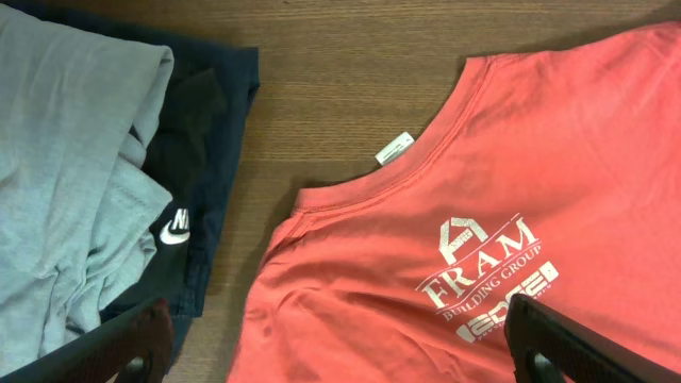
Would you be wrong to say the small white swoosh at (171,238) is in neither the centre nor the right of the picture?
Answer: No.
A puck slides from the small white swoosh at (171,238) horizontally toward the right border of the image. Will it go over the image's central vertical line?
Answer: Yes.
